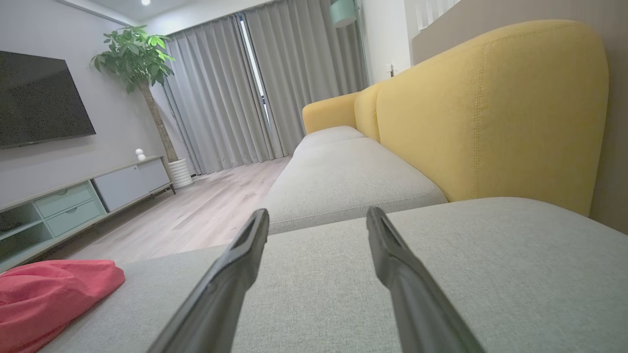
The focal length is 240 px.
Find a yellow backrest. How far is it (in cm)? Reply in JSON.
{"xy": [491, 114], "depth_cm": 49.5}
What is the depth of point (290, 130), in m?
3.627
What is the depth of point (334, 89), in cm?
340.5
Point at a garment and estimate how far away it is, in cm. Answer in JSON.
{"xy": [51, 289], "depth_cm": 32.1}
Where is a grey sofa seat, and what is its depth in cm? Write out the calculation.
Pixel: (345, 175)
Edges: (267, 194), (413, 168)
Span in the image = √((413 − 267)² + (194 − 168)²) = 148 px
Physical span ≈ 49.6 cm
Depth = focal length × physical span / span in the image = 240 × 49.6 / 148 = 80.4 cm
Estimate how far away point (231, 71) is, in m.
3.403
